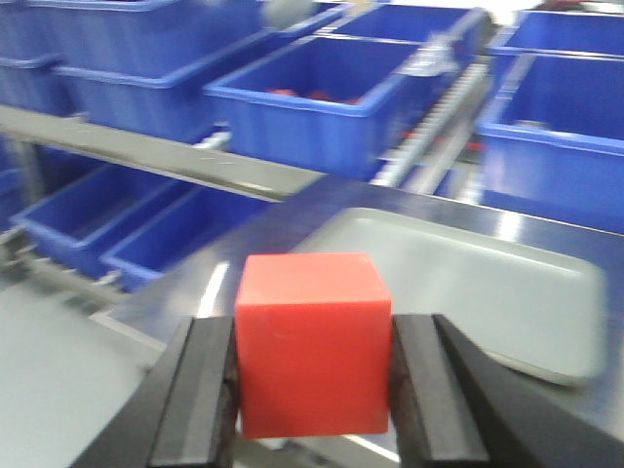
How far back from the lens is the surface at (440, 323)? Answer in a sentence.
From the viewpoint of this photo, the surface at (440, 323) is 10.9 cm away.
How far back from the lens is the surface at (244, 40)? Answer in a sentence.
From the viewpoint of this photo, the surface at (244, 40) is 117.1 cm away.
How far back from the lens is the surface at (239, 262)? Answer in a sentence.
From the viewpoint of this photo, the surface at (239, 262) is 63.8 cm away.
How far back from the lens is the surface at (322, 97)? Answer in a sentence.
From the viewpoint of this photo, the surface at (322, 97) is 124.6 cm away.
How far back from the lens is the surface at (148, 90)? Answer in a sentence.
From the viewpoint of this photo, the surface at (148, 90) is 101.4 cm away.
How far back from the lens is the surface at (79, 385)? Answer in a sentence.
From the viewpoint of this photo, the surface at (79, 385) is 148.7 cm away.
